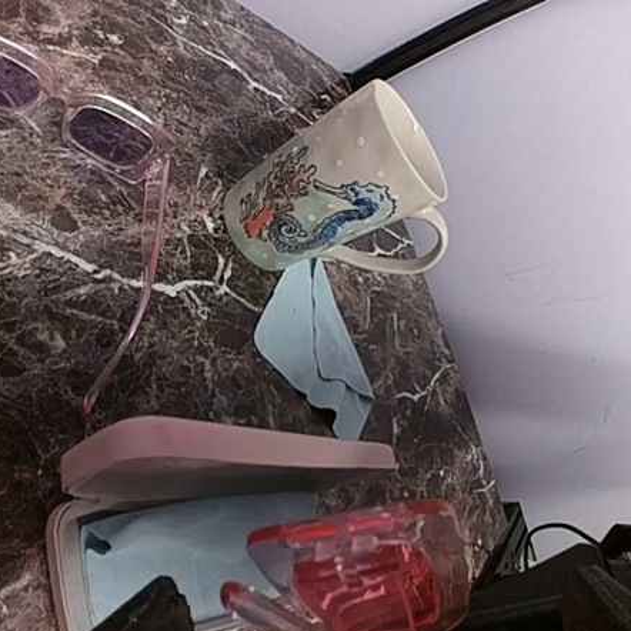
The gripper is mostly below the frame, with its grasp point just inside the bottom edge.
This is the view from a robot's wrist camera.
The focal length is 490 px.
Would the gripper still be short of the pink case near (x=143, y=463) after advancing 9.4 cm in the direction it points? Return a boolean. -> False
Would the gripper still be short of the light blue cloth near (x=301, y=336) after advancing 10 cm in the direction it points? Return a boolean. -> True
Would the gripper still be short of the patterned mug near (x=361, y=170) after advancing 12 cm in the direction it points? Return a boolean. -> True
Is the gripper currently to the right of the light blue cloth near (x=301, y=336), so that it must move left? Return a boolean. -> True
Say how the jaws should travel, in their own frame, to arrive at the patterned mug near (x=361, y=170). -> Left by 0.7 cm / up by 6.8 cm / forward by 23.2 cm.
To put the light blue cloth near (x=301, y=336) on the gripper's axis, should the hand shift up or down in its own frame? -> Down.
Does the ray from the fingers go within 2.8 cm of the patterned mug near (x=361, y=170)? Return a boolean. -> False
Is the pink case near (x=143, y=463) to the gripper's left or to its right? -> Left.
